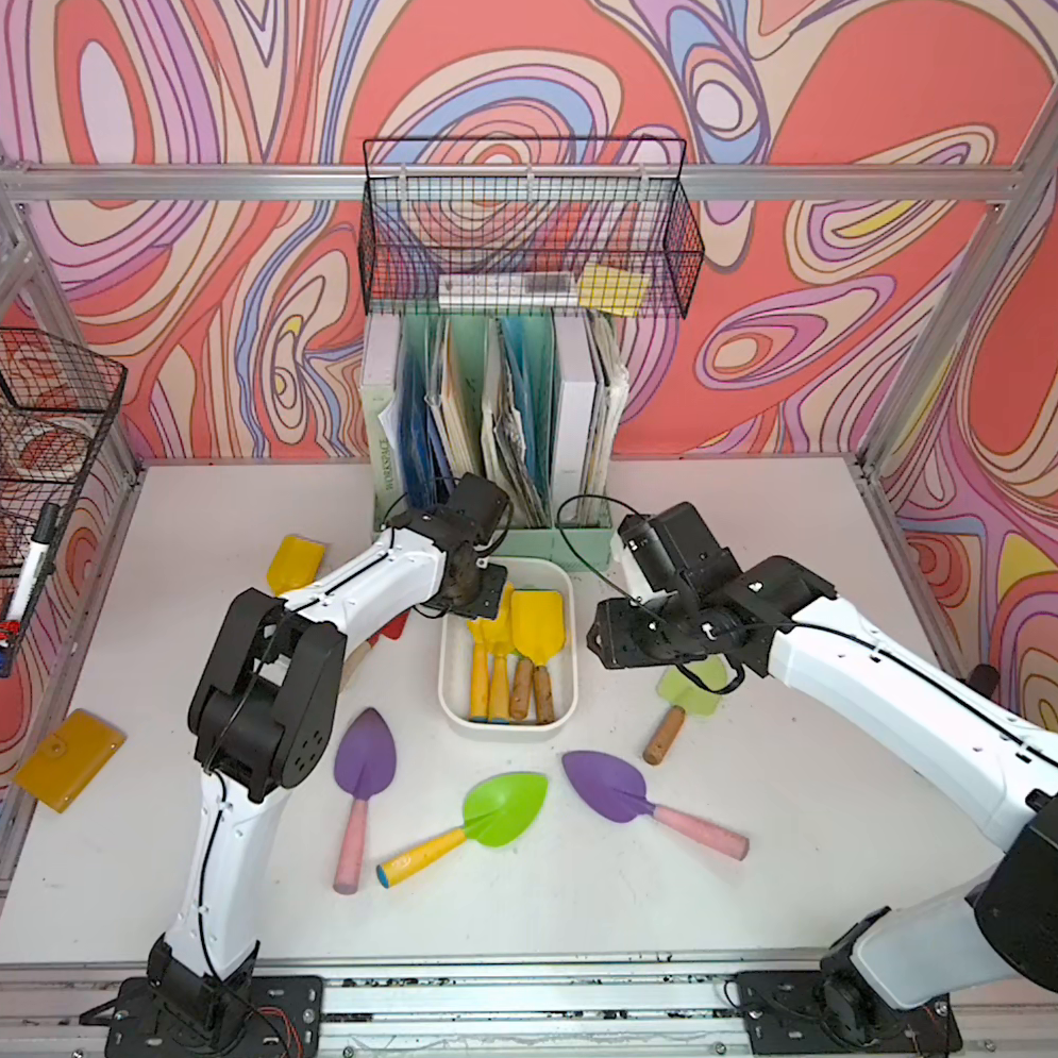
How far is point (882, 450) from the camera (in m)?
1.230
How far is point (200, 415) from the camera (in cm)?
119.7
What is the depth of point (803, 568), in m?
0.587
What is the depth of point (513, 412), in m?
0.976
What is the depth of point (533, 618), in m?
1.009
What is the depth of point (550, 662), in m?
0.994
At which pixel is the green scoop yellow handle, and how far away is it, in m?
(498, 811), 0.878 m
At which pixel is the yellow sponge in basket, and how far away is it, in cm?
(605, 287), 92.7 cm
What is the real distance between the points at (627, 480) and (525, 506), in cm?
24.1
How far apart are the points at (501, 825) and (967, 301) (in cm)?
89.9
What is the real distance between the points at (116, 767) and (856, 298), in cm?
111.9
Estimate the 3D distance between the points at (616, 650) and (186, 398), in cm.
78.1
